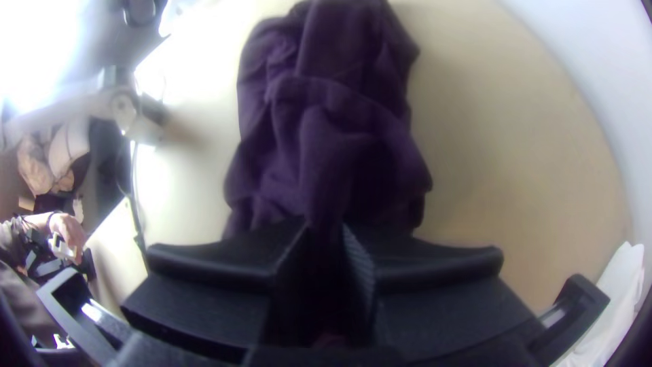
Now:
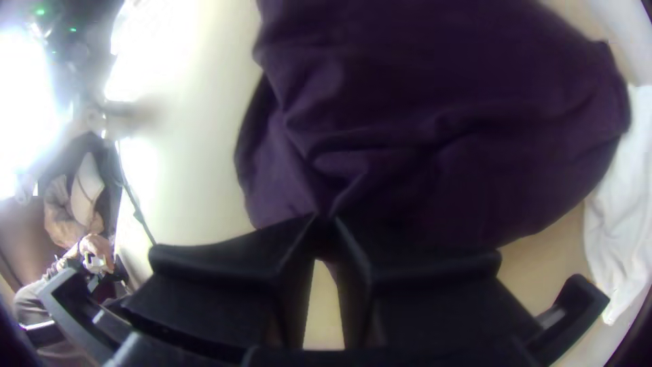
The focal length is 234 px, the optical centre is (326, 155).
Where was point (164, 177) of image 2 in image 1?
[196, 227]
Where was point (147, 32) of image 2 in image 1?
[213, 36]
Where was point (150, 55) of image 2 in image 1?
[211, 68]
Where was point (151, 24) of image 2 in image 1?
[220, 29]
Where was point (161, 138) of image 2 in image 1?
[204, 181]
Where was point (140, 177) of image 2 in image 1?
[156, 203]
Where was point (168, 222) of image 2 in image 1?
hidden
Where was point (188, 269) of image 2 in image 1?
on the gripper
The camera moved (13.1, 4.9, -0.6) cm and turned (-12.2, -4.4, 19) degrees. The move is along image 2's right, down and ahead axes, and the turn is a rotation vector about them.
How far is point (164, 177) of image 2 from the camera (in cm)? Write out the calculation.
Match in image 1: (196, 227)
Lens distortion: too large to triangulate
Depth ≈ 29.7 cm
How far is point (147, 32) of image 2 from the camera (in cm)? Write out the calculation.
Match in image 1: (213, 36)
Lens distortion: too large to triangulate
Depth ≈ 35.4 cm
